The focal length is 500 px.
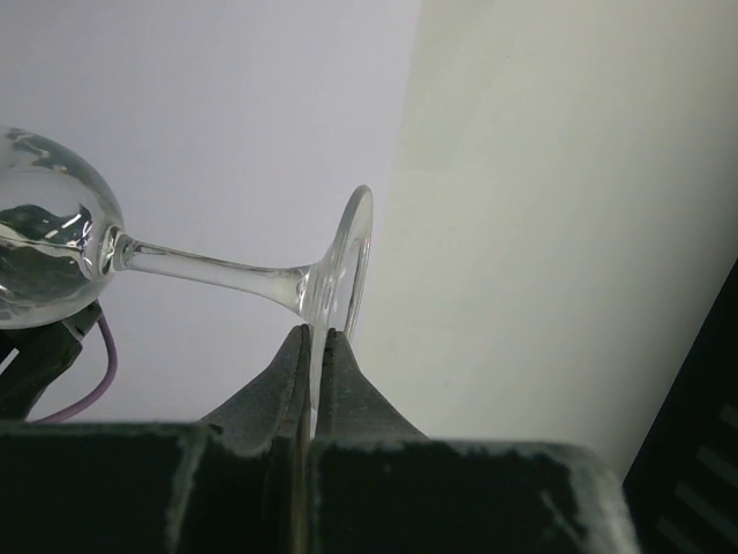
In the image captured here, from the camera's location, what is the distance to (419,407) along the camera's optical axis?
1.03m

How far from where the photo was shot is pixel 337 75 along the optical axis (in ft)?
2.08

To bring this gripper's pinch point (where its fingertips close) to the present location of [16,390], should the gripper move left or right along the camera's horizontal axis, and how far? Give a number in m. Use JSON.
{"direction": "left", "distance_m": 0.151}

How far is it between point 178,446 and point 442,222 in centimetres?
84.5

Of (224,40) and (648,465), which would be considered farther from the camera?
(648,465)

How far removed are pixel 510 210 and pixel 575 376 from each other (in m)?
0.54

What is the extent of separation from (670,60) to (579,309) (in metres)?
0.53

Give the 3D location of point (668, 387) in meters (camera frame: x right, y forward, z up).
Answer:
(0.881, 1.504, -0.325)

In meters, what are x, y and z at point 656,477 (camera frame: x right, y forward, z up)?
(0.938, 1.660, -0.654)

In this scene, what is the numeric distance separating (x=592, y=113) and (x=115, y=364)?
0.90m

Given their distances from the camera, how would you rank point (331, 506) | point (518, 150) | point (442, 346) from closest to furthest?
point (331, 506), point (518, 150), point (442, 346)

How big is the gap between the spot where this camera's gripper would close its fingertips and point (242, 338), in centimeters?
59.2

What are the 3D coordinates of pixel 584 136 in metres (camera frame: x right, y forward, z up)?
(0.398, 0.944, 0.260)

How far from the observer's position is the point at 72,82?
0.49 metres

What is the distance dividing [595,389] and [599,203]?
53.0cm

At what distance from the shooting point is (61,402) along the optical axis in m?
0.62

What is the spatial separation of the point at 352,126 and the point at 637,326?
0.98 metres

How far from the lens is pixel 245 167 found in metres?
0.62

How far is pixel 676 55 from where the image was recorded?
98.2cm

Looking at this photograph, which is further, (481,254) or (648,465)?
(648,465)

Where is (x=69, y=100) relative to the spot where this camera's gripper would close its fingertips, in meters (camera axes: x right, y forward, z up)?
(-0.295, 0.346, 0.200)

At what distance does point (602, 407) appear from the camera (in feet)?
4.46

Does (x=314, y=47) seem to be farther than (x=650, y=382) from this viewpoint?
No

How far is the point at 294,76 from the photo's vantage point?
606mm

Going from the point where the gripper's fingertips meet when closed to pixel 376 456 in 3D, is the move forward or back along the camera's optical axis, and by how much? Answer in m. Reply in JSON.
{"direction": "back", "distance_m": 0.115}

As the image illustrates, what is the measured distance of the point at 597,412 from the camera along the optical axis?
135.7 centimetres

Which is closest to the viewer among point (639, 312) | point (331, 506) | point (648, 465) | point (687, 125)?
point (331, 506)
